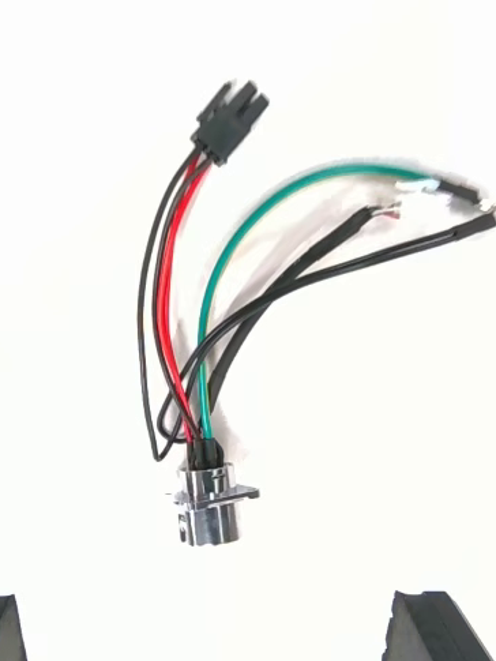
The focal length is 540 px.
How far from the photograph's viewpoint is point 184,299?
19.9 centimetres

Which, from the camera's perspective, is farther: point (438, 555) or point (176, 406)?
point (438, 555)

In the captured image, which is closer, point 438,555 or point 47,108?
point 47,108

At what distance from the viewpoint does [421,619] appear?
3.56 inches

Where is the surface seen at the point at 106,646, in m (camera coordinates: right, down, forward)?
(-0.070, 0.157, 0.250)

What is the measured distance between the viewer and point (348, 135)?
0.187m

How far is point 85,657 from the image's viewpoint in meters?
0.251

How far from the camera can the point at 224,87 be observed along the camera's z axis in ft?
0.577

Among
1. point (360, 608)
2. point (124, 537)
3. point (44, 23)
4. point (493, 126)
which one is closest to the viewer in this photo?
point (44, 23)

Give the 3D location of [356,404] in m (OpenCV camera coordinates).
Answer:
(0.044, 0.031, 0.221)

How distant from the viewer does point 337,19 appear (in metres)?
0.176

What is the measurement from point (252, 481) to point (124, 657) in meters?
0.121

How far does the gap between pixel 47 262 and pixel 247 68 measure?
93 mm

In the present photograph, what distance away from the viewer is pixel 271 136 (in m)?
0.184

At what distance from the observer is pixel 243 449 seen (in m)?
0.222

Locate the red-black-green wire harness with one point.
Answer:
[205,344]

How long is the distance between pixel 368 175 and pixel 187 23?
0.076 metres

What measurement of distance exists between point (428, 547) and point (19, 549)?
0.619 feet
